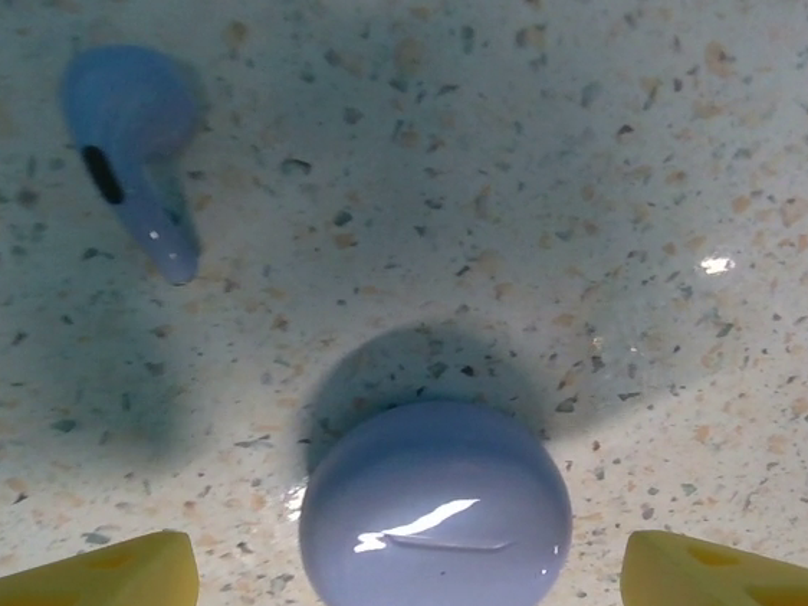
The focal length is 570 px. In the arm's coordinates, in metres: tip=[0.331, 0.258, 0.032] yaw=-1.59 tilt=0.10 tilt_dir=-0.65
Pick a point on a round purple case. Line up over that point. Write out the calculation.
Round purple case: pixel (434, 523)
Going straight down, the gripper lands at: (407, 551)
Offset right in the image ≈ 0.004 m
Offset up in the image ≈ 0.005 m
Image right, in the arm's axes = (cos(yaw), sin(yaw)) = (cos(-1.59), sin(-1.59)) = (-0.019, -1.000)
Image up, in the arm's axes = (-sin(yaw), cos(yaw)) = (1.000, -0.019)
Move = offset right × image right + offset up × image up = 0.004 × (-0.019, -1.000) + 0.005 × (1.000, -0.019) = (0.005, -0.004) m
Target = tip + move = (0.331, 0.258) + (0.005, -0.004) = (0.336, 0.254) m
Length of the move = √(0.005² + (-0.004)²) = 0.006 m
Lined up already (within 0.02 m)? 0.006 < 0.02, so yes
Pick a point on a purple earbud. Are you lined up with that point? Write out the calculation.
Purple earbud: pixel (141, 137)
Going straight down, the gripper lands at: (407, 551)
Offset right in the image ≈ -0.035 m
Offset up in the image ≈ 0.065 m
Image right, in the arm's axes = (cos(yaw), sin(yaw)) = (cos(-1.59), sin(-1.59)) = (-0.019, -1.000)
Image up, in the arm's axes = (-sin(yaw), cos(yaw)) = (1.000, -0.019)
Move = offset right × image right + offset up × image up = -0.035 × (-0.019, -1.000) + 0.065 × (1.000, -0.019) = (0.066, 0.034) m
Target = tip + move = (0.331, 0.258) + (0.066, 0.034) = (0.397, 0.292) m
Length of the move = √(0.066² + 0.034²) = 0.074 m
Lined up (within 0.02 m)? 0.074 ≥ 0.02, so no
